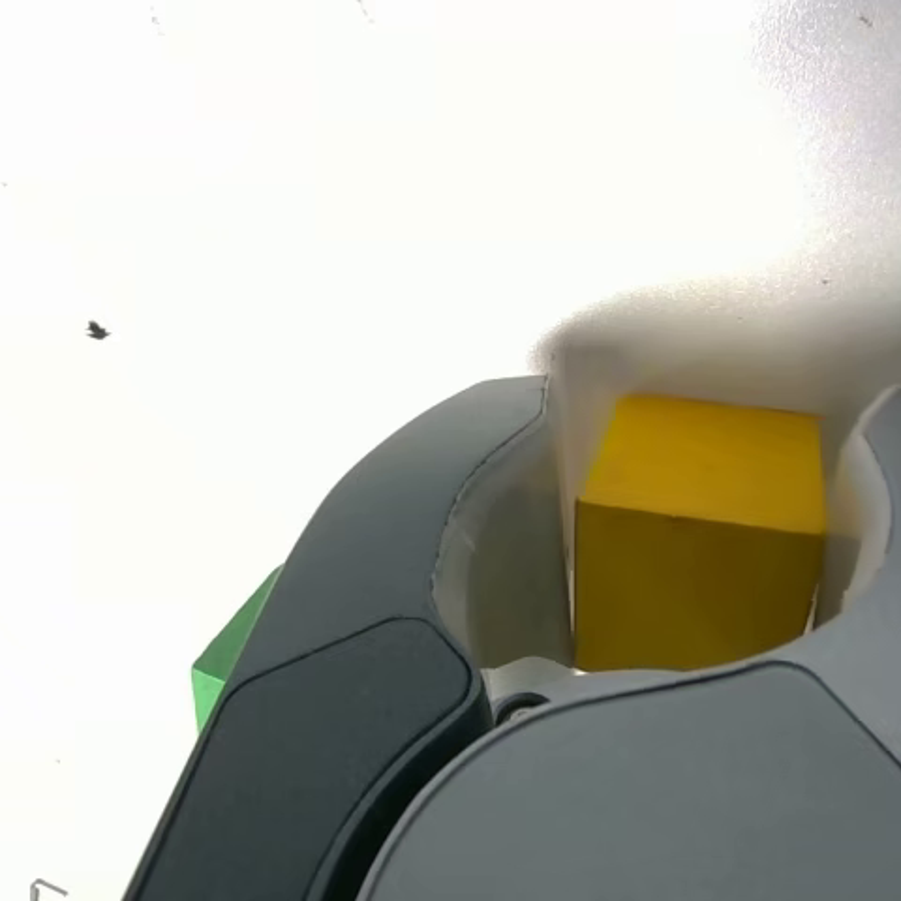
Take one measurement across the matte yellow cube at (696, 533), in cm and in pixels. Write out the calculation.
Physical size ≈ 3.9 cm
Edge pixels: (575, 533), (824, 533)
Size in pixels = 824 - 575 = 249 px
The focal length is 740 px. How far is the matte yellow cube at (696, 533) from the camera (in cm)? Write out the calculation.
Depth = focal length × physical size / size in pixels = 740 × 3.9 / 249 = 11.6 cm
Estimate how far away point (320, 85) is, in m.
0.14
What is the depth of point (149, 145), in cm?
15.1
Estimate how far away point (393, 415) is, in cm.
17.1
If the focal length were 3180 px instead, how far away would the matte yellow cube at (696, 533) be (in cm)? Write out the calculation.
Depth = focal length × physical size / size in pixels = 3180 × 3.9 / 249 = 49.8 cm
